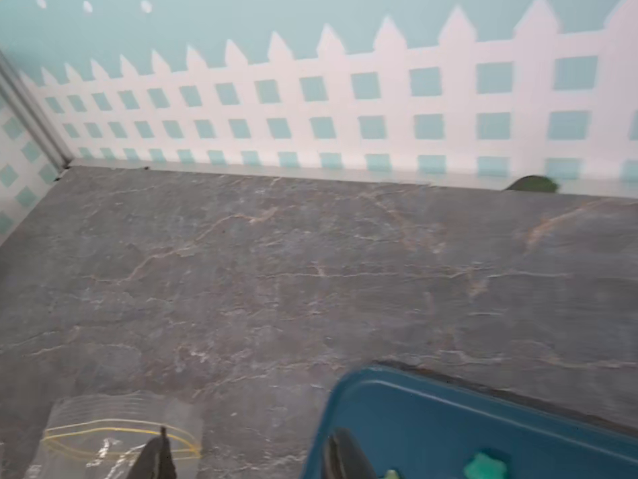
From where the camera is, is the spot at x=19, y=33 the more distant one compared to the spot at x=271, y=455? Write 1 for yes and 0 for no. 1
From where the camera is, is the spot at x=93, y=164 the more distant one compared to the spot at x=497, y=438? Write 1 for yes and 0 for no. 1
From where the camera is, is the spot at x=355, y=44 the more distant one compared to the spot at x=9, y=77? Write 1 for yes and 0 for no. 0
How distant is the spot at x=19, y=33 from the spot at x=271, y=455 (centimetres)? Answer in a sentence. A string stretched from the spot at x=271, y=455 to the spot at x=19, y=33 would measure 66 cm.
